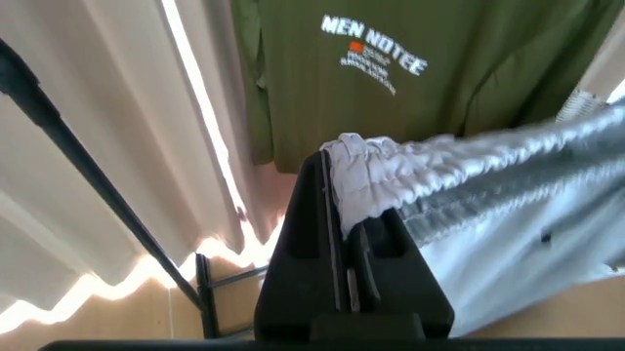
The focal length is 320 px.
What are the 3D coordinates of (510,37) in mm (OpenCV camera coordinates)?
(191, -128, 297)

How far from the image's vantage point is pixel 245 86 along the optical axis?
1.962 feet

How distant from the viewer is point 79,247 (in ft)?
2.582

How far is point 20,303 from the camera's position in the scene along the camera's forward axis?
897mm

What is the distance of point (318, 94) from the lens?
516 mm

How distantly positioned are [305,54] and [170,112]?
0.288 meters

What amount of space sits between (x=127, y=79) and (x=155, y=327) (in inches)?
28.22

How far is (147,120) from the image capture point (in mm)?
633

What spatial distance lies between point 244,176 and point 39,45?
0.437 metres

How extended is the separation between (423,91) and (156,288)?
0.972 metres

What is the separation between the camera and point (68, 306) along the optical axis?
95.9 cm

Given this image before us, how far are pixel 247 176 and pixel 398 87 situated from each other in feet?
1.534

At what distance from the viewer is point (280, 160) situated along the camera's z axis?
28.86 inches

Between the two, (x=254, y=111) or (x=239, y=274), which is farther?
(x=239, y=274)

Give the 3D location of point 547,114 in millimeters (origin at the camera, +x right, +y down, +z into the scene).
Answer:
(242, -60, 317)

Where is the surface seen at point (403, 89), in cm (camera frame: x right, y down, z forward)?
(12.4, -10.9, 40.9)

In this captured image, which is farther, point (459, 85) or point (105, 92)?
point (105, 92)

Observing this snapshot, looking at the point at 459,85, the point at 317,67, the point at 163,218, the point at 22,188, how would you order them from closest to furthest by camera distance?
the point at 459,85 < the point at 317,67 < the point at 22,188 < the point at 163,218

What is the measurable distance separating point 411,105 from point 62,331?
1125mm

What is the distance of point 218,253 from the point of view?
1045 millimetres

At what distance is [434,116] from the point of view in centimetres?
40.7

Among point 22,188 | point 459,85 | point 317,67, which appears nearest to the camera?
point 459,85
